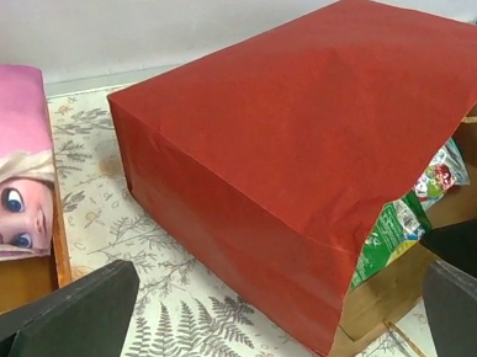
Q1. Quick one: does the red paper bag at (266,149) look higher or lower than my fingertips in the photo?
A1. higher

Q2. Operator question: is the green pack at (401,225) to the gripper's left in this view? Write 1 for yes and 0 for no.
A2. 0

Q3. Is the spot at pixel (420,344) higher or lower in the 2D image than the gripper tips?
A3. lower

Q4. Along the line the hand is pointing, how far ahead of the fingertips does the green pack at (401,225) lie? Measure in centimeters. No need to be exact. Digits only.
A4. 19

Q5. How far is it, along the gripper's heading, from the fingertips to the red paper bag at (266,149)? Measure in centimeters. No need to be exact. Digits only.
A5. 18

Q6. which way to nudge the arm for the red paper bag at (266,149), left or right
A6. left

